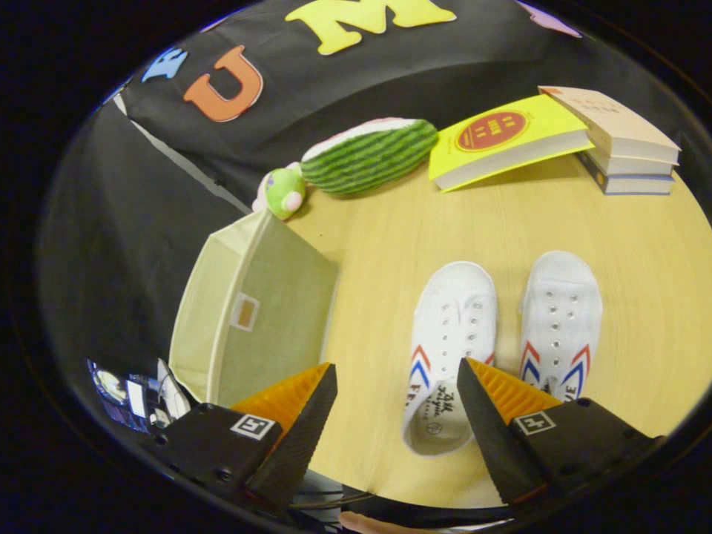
Question: nearer the camera? the spot at x=528, y=258 or the spot at x=480, y=106
Answer: the spot at x=528, y=258

Question: The spot at x=275, y=327 or the spot at x=259, y=110, farther from camera?
Answer: the spot at x=259, y=110

Question: Given the box located at x=255, y=310 and the spot at x=371, y=258, return the one farther from the camera.
Answer: the spot at x=371, y=258

Question: Estimate the camera's range to the spot at x=239, y=348. Use cm.
Answer: 21.0 centimeters

Question: distance camera the spot at x=264, y=186
Use cm.
Answer: 51.9 centimeters

Question: How far do you reckon the box located at x=255, y=310 is from the spot at x=259, y=110 (cm)?
Answer: 68.9 centimeters

Question: How far from the spot at x=528, y=258 is the spot at x=480, y=106 (cm)?
Answer: 50.2 centimeters

